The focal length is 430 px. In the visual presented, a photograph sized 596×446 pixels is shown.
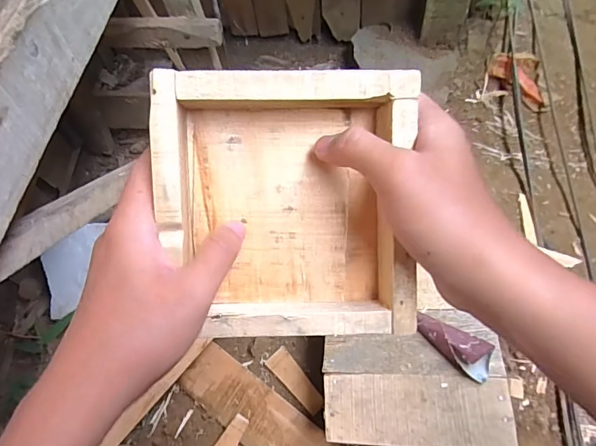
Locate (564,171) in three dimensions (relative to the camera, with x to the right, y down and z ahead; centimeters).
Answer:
(53.9, -10.4, 90.3)

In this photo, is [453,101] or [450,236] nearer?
[450,236]

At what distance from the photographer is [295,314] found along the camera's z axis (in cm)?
24.8

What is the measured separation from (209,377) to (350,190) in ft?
1.878

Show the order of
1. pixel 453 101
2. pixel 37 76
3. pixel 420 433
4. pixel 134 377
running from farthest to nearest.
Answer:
1. pixel 453 101
2. pixel 420 433
3. pixel 37 76
4. pixel 134 377

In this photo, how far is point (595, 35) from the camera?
1080 millimetres

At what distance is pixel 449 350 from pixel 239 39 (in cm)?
99.6

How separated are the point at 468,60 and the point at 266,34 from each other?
1.718 ft

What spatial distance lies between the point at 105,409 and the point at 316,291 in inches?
5.41

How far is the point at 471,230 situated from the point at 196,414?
647mm

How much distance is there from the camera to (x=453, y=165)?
0.709ft

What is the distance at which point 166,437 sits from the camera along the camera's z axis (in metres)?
0.685

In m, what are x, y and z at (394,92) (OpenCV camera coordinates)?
(0.052, -0.071, 0.239)

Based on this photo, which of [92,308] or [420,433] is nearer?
[92,308]

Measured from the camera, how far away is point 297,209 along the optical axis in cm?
27.1

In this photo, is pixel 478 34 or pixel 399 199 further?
pixel 478 34

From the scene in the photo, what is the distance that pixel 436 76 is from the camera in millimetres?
1031

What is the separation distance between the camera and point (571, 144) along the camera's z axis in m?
0.958

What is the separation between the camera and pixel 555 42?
1058 millimetres

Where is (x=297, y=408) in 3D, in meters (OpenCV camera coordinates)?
(-0.001, 0.293, 0.672)

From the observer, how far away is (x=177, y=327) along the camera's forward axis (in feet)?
0.683

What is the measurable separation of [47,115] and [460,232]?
33.7 cm

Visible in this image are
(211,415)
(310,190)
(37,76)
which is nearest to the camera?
(310,190)
